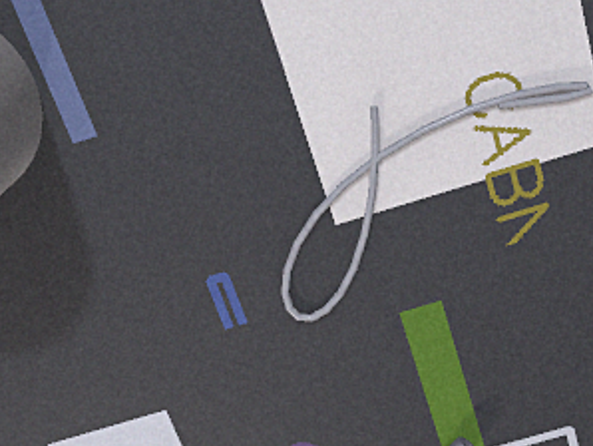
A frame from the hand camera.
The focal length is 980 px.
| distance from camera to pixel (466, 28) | 37.2 centimetres. |
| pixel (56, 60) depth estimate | 38.0 centimetres. |
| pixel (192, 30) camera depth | 37.5 centimetres. |
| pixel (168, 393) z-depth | 42.3 centimetres. |
